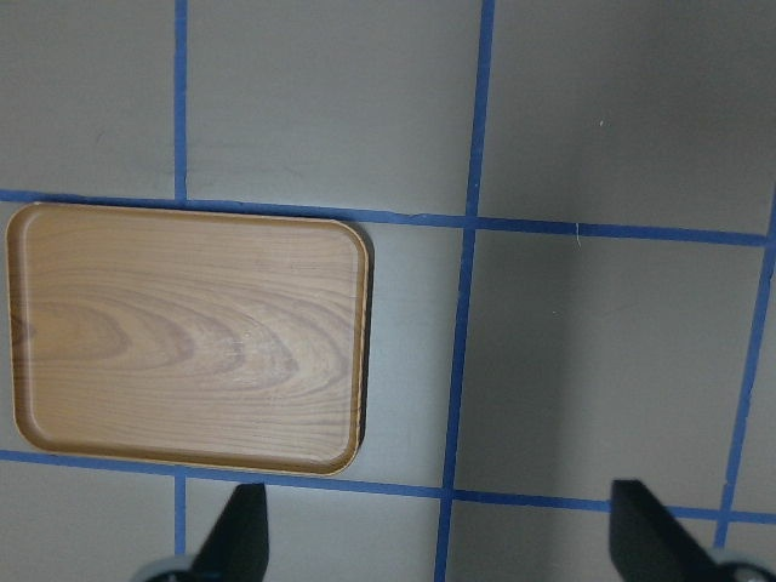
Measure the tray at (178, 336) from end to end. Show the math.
Actual size ≈ 31.5 cm
Opposite edges: (11, 327), (364, 350)
Size in the image = √((364 − 11)² + (350 − 327)²) = 354 px
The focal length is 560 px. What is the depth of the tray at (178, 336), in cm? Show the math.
Distance from the camera = focal length × actual size ÷ size in the image = 560 × 31.5 ÷ 354 = 49.8 cm
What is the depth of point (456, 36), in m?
0.441
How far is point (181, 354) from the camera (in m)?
0.492
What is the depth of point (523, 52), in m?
0.441
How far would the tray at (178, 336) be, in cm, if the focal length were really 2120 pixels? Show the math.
Distance from the camera = focal length × actual size ÷ size in the image = 2120 × 31.5 ÷ 354 = 188.6 cm
